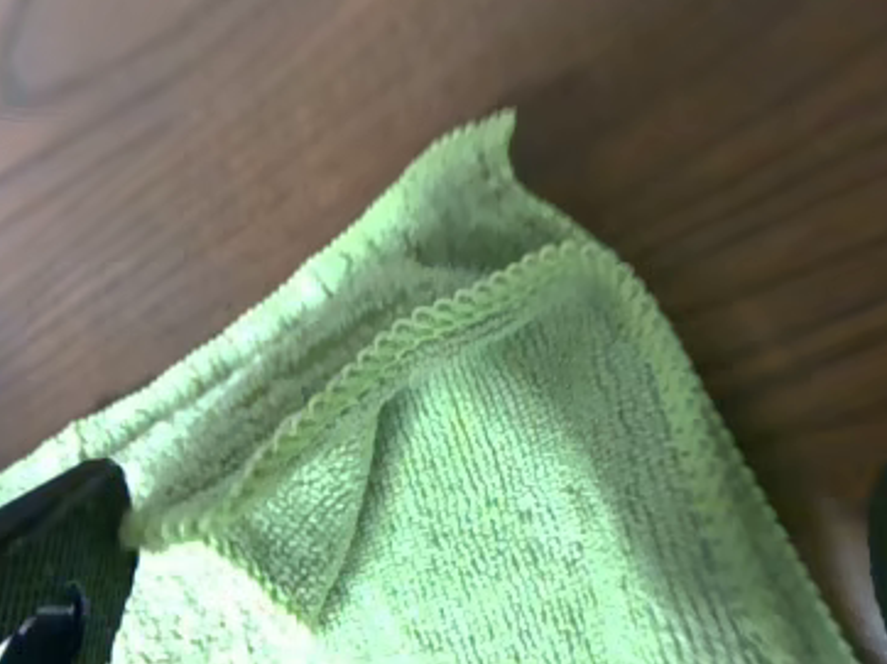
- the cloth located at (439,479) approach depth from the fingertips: 35mm
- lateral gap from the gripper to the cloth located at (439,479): Left: 9mm
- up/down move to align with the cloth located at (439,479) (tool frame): Down: 25mm
